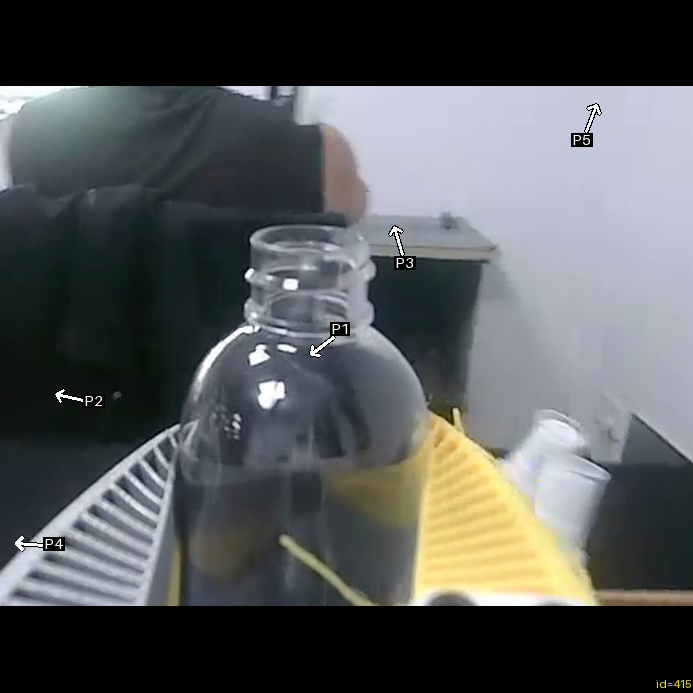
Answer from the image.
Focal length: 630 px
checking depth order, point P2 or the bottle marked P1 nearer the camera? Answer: bottle marked P1
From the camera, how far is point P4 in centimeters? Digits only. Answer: 37.5
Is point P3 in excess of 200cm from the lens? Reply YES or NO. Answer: NO.
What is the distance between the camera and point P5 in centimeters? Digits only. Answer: 157.5
